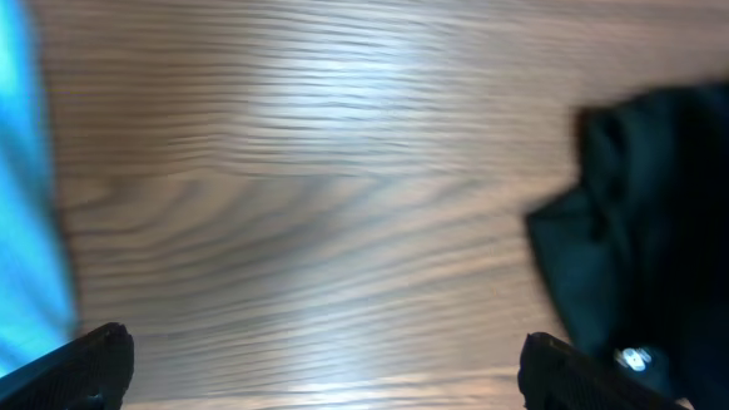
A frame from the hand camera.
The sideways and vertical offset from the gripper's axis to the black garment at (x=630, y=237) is 166 millimeters to the right and 42 millimeters down.
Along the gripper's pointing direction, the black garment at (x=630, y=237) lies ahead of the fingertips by 120 millimeters.
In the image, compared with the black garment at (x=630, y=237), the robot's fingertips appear lower.
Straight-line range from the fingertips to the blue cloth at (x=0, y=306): 169 millimeters.
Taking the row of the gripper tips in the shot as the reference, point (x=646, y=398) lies below it.
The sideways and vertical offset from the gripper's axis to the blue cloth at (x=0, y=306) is 146 millimeters to the left and 48 millimeters down.
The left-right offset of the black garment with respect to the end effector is 166 millimeters to the right.
